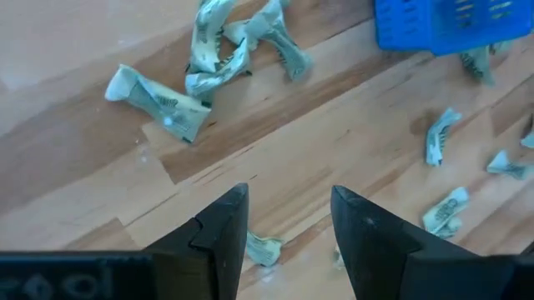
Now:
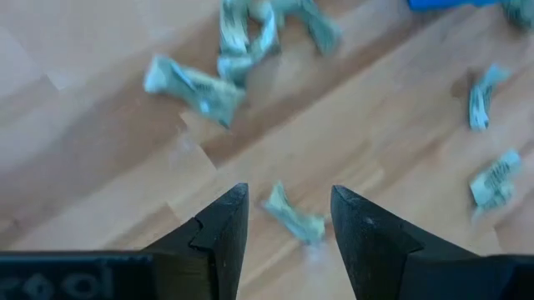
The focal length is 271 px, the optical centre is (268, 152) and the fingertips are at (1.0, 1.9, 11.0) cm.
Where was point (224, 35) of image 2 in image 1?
[194, 52]
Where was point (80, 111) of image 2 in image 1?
[31, 112]
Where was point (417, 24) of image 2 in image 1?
[384, 63]
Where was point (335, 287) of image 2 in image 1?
out of view
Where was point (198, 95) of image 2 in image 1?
[162, 108]
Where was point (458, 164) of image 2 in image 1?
[413, 196]
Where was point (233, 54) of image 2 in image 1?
[201, 72]
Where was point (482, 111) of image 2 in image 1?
[437, 149]
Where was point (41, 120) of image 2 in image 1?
out of view
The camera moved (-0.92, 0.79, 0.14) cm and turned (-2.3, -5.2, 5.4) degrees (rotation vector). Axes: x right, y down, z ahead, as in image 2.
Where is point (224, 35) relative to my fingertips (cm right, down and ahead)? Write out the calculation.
Same point in image 1: (194, 52)
Lens distortion: small
Corrected for the turn = (194, 52) rotated by (2.3, 5.2, -5.4) degrees = (209, 48)
Disparity in x = 209 - 224 = -15 px
Pixels from centre = 209 - 268 = -59 px
Depth = (focal length * move right - pixels from centre * move ahead) / disparity = (271 * (-0.92) - (-59) * 0.14) / (-15) = (-249.32 - (-8.26)) / (-15) = -241.06 / (-15) = 16.1 cm
Right of the camera = (x - centre x) * depth / focal length = (224 - 268) * 16.1 / 271 = -2.6 cm
Down from the camera = (y - centre y) * depth / focal length = (35 - 152) * 16.1 / 271 = -7.0 cm
Offset = (right, down, depth) - fingertips = (-2.6, -7.0, 16.1) - (1.0, 1.9, 11.0) = (-3.6, -8.9, 5.1) cm
Would closing now pinch that exact spot? no
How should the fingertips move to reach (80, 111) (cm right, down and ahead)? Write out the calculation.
Same point in image 1: (31, 112)
Lens distortion: small, but the shift is too small to rely on once the turn is undone
Depth: about 15.6 cm
Right of the camera: about -11.0 cm
Down from the camera: about -2.4 cm
Offset = (right, down, depth) - fingertips = (-11.0, -2.4, 15.6) - (1.0, 1.9, 11.0) = (-12.0, -4.3, 4.6) cm
Would closing now pinch that exact spot? no
